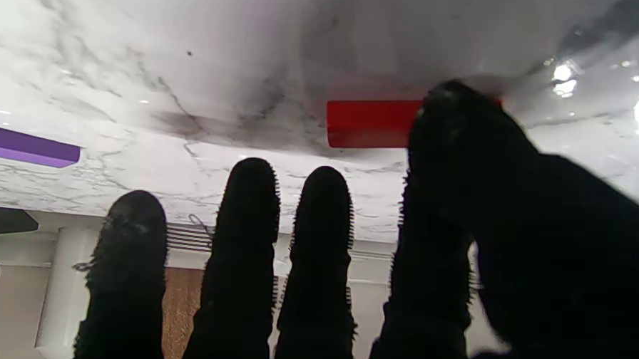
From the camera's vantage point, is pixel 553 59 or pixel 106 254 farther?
pixel 106 254

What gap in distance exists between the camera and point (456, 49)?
0.07 meters

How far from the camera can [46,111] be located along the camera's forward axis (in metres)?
0.12

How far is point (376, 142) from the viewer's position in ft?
0.38

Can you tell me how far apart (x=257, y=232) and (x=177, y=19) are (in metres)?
0.07

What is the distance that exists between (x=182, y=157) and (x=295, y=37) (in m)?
0.11

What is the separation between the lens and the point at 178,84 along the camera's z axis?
0.307ft

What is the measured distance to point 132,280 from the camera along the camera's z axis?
4.23 inches

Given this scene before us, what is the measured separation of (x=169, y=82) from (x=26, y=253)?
51.4 cm

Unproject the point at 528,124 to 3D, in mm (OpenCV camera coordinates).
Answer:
(59, -16, 113)

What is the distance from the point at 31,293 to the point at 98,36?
52.4 cm

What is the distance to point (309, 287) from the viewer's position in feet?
0.40

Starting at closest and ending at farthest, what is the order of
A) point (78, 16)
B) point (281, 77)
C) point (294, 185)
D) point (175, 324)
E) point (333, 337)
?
point (78, 16) → point (281, 77) → point (333, 337) → point (294, 185) → point (175, 324)

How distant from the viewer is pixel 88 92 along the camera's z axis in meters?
0.10

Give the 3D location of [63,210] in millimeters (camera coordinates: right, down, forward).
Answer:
(-279, 34, 411)

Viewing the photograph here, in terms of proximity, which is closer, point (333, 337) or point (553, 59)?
point (553, 59)

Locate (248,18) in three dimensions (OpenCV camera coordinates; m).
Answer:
(-0.012, -0.028, 0.066)

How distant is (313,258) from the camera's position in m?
0.12

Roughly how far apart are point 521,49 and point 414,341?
0.248 feet

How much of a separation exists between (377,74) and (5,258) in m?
0.56

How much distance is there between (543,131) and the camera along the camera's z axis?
4.72 inches

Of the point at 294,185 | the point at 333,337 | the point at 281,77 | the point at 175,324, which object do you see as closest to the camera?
the point at 281,77

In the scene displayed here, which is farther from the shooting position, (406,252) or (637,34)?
(406,252)
